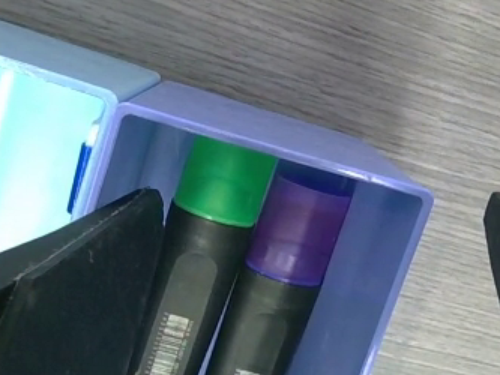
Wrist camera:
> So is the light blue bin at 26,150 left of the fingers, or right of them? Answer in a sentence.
Relative to the gripper, the light blue bin at 26,150 is on the left.
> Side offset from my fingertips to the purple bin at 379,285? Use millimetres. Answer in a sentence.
The horizontal offset in the image from the tool tip to the purple bin at 379,285 is 15 mm right.
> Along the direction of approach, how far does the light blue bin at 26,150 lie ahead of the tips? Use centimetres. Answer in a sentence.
Depth-wise, along the approach, the light blue bin at 26,150 lies in front of the fingers by 3.7 cm.
